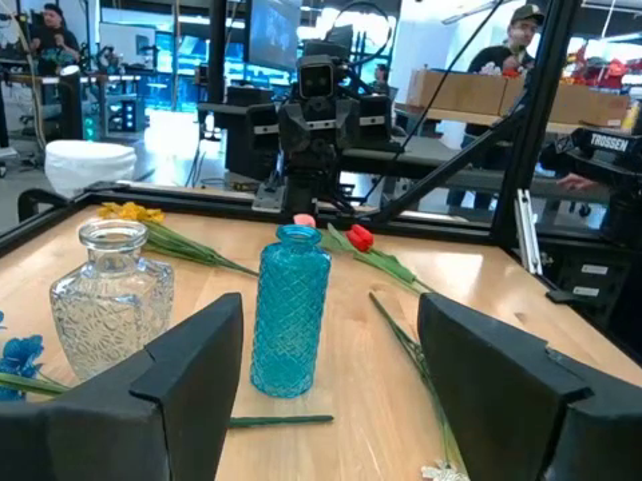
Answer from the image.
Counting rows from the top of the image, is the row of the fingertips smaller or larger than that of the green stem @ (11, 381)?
Smaller

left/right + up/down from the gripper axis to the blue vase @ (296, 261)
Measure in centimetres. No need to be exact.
1 centimetre to the left; 6 centimetres down

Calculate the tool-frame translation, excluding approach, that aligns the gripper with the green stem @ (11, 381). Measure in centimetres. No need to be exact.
20 centimetres to the left; 13 centimetres down

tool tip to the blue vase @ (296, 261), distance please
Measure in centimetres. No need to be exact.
Approximately 20 centimetres

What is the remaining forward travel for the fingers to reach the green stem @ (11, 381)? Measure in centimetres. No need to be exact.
Approximately 14 centimetres

